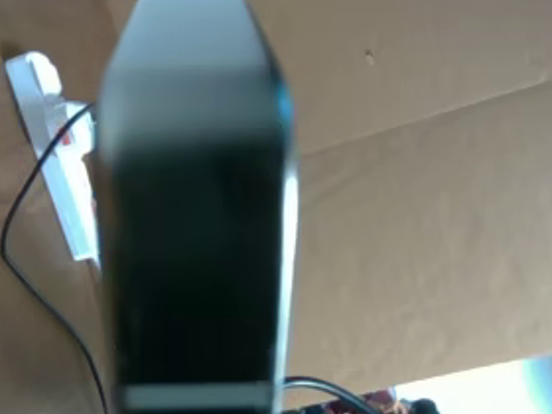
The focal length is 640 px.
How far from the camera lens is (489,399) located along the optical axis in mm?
3360

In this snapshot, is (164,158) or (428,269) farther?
(428,269)

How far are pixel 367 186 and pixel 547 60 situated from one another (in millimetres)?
306

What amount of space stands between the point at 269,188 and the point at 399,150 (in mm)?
960

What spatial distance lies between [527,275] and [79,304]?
2.249ft

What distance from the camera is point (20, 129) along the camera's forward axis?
602 millimetres

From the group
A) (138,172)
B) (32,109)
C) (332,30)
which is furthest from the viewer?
(332,30)

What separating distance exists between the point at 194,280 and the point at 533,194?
3.312 feet

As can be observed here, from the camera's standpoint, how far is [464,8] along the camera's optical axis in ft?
3.15

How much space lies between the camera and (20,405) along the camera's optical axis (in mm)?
464

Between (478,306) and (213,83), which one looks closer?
(213,83)

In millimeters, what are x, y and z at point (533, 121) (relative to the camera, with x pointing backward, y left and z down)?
(-972, -369, -123)

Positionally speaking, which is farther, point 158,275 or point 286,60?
point 286,60

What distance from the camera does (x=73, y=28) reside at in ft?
2.78

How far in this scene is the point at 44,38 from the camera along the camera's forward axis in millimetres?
731

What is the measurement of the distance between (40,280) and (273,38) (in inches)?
22.77

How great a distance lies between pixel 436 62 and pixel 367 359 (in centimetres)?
46.6

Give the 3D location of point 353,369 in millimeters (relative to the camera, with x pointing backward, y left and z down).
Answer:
(-1030, -122, 260)

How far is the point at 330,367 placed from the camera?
3.382 feet

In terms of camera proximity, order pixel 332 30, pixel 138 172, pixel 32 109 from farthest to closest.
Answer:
pixel 332 30, pixel 32 109, pixel 138 172

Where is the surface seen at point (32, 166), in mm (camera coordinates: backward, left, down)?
(-603, 236, -39)

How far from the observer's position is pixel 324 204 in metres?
1.00

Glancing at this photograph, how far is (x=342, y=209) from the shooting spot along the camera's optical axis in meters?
1.00
